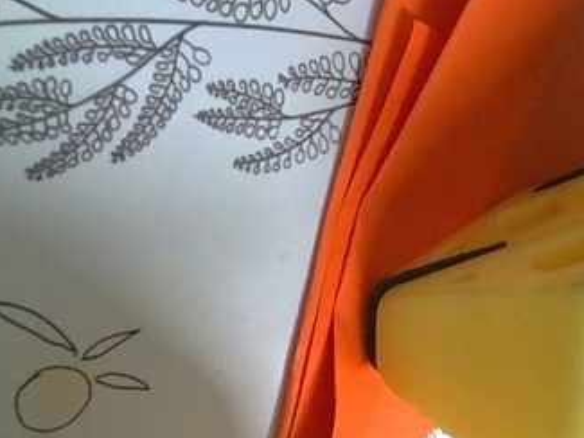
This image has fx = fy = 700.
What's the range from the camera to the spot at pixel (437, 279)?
The camera is 0.100 metres from the spot at pixel (437, 279).
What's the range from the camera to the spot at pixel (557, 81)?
The camera is 0.130 metres from the spot at pixel (557, 81).
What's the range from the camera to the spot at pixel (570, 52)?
The camera is 0.130 metres from the spot at pixel (570, 52).
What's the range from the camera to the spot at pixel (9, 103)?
The camera is 0.073 metres from the spot at pixel (9, 103).
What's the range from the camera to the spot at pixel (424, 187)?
The camera is 0.111 metres from the spot at pixel (424, 187).
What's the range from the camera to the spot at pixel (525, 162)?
The camera is 0.126 metres from the spot at pixel (525, 162).
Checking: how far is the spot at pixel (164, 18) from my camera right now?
The depth is 0.082 metres.
